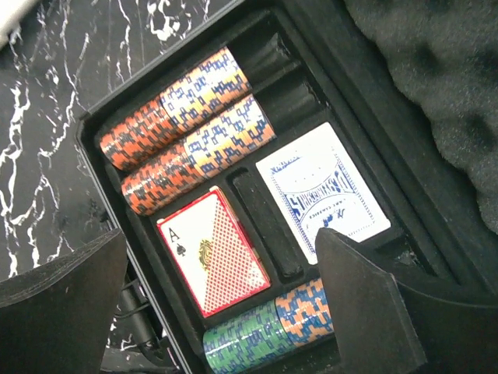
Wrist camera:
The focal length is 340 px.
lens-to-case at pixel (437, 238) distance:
21.4 cm
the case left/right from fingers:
right 13.8 cm
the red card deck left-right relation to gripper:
left
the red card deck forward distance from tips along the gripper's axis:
7.2 cm
